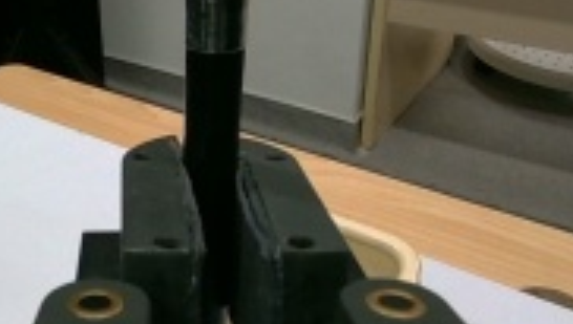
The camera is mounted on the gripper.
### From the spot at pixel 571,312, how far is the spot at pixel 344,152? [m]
1.291

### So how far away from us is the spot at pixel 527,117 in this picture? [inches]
72.4

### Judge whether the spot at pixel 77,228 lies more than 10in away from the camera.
yes

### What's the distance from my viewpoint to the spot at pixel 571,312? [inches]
15.5

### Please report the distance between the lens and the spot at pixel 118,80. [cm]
185.8

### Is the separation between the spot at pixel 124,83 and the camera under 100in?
yes

